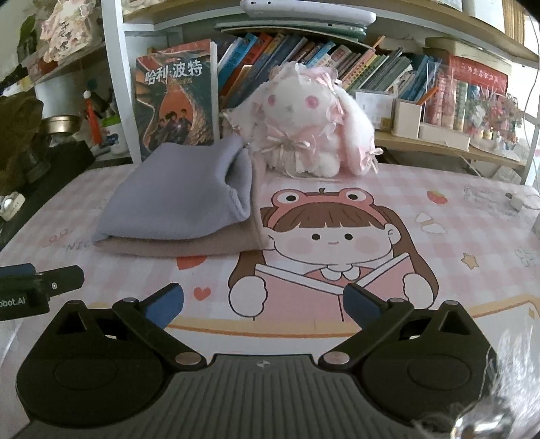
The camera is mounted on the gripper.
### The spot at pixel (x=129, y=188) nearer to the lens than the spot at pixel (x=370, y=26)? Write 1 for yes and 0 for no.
1

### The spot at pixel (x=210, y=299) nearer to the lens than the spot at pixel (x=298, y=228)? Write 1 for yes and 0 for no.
1

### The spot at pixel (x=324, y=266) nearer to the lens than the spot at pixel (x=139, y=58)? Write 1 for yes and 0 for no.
1

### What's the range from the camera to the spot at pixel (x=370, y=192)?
33 centimeters

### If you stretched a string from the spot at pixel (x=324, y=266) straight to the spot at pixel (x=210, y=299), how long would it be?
11 centimeters

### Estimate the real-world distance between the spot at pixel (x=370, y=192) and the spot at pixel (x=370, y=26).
39 centimeters

